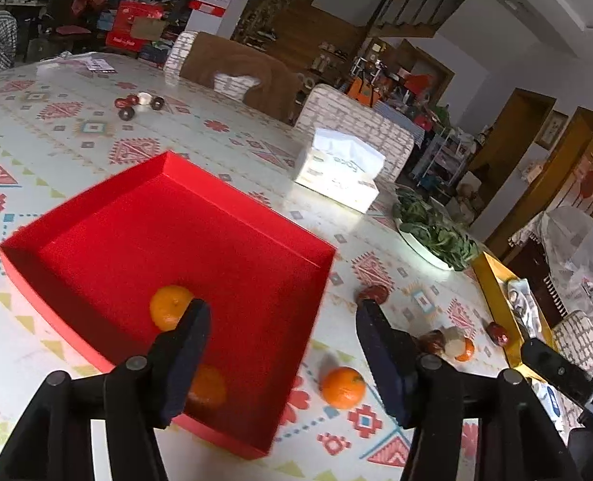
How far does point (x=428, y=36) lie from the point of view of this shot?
3.46 meters

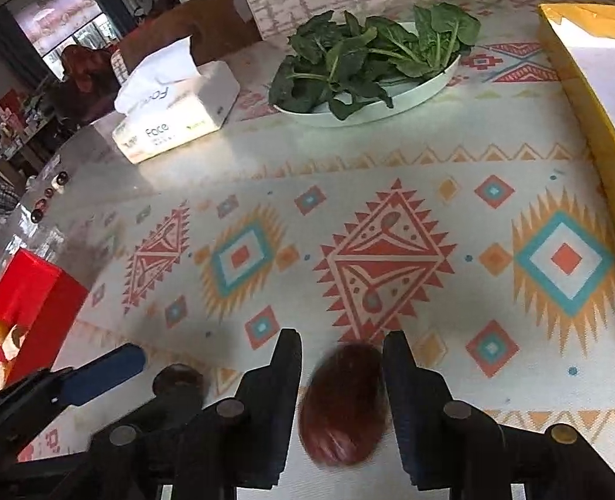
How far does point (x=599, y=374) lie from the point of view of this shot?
0.10 meters

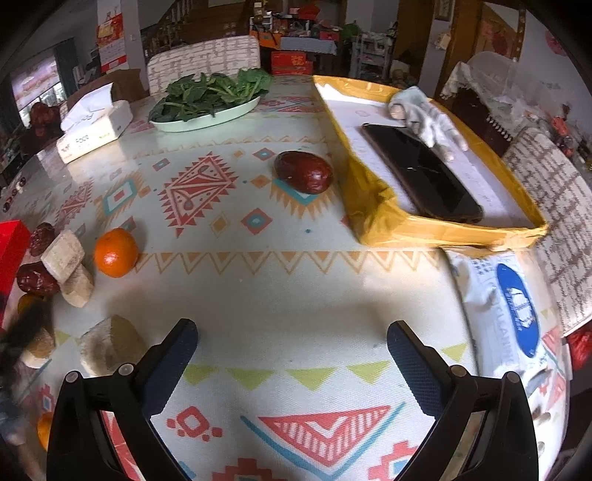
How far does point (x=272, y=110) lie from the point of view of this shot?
0.27 meters

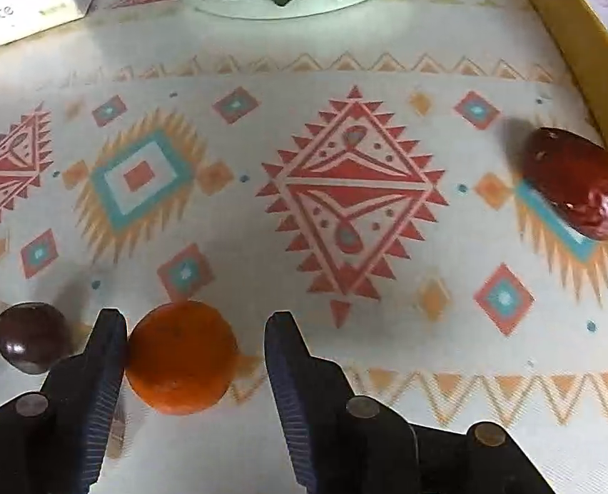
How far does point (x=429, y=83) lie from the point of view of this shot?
0.19 meters

